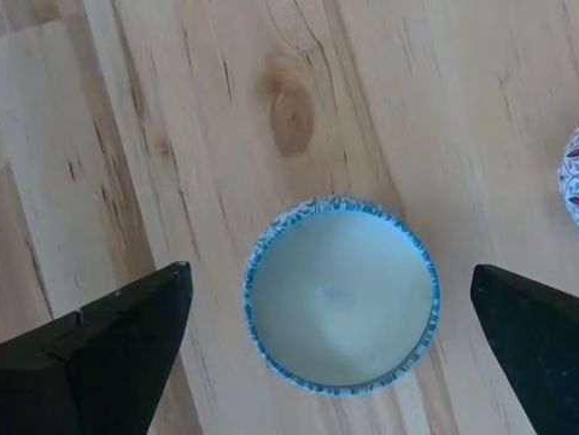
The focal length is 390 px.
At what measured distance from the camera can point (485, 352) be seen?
15.3cm

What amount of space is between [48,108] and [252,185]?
84mm

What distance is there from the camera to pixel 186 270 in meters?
0.107

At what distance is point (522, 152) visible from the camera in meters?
0.150

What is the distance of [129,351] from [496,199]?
138 mm

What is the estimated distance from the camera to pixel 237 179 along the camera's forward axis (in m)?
0.152

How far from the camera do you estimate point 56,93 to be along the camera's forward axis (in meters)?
0.152

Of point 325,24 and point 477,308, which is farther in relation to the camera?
point 325,24

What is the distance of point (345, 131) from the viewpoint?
151mm

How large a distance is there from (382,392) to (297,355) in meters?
0.053

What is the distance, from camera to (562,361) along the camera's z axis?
74mm

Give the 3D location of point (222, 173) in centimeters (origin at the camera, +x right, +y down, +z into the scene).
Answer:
(-2.6, -1.7, 15.2)

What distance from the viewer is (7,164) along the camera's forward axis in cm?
15.3

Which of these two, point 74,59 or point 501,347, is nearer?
point 501,347

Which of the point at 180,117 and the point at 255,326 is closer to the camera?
the point at 255,326

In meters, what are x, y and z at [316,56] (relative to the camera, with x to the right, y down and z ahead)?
(0.010, -0.062, 0.150)

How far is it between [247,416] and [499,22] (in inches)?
7.20
